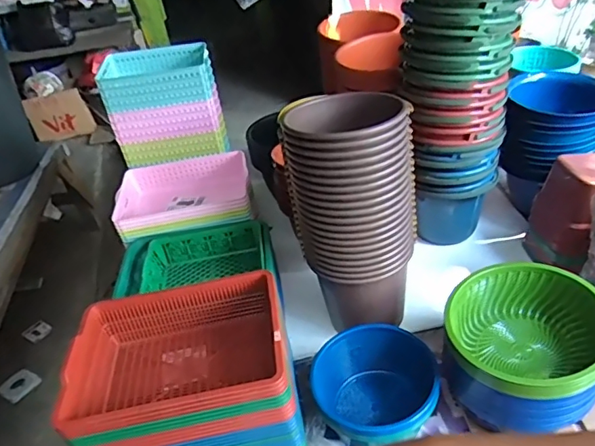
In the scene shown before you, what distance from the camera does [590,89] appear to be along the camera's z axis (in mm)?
1426

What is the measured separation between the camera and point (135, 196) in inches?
58.53

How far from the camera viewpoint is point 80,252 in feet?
7.840

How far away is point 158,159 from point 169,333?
0.589 meters

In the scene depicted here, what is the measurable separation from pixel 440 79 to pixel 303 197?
1.599 feet

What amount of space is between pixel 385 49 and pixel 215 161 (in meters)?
0.572

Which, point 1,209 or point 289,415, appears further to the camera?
point 1,209

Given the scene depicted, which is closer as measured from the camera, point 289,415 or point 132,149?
point 289,415

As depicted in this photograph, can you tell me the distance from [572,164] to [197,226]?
0.984 m

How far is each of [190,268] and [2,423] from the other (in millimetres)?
980

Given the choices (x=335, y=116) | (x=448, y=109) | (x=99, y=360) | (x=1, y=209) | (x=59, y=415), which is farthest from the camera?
(x=1, y=209)

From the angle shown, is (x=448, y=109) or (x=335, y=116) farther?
(x=448, y=109)

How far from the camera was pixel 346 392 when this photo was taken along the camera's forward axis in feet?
3.604

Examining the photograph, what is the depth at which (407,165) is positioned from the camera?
1.049 m

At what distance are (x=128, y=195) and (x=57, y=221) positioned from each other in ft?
3.417

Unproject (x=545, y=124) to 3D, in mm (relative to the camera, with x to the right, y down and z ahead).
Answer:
(666, -264, 1354)

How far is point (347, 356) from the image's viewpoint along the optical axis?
1105mm

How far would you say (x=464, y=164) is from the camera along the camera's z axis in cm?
134.0

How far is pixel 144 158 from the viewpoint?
4.866ft

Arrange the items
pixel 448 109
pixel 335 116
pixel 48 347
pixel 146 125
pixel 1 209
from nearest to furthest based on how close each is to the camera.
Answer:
pixel 335 116 → pixel 448 109 → pixel 146 125 → pixel 1 209 → pixel 48 347

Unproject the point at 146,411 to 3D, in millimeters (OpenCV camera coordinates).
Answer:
(-244, 307, 836)

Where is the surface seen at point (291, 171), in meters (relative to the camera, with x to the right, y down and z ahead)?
(-0.011, -0.100, 1.045)

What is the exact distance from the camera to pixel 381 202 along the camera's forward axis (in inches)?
40.55
